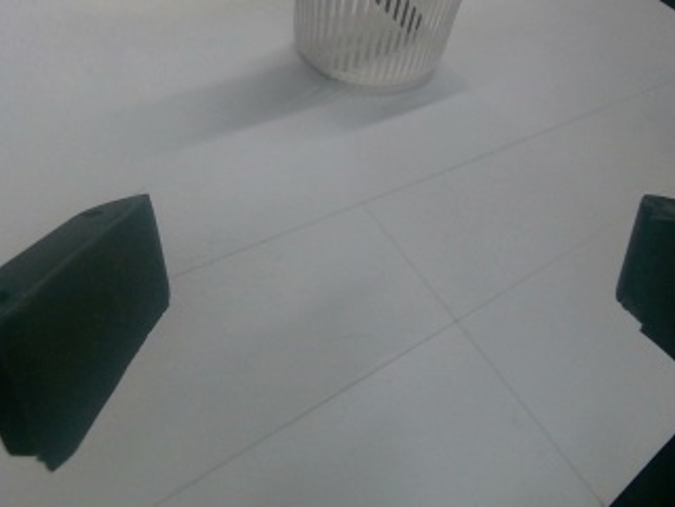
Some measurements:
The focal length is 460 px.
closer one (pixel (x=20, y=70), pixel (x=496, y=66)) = Pixel (x=20, y=70).
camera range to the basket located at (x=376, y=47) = 13 inches.
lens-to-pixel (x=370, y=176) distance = 12 inches.
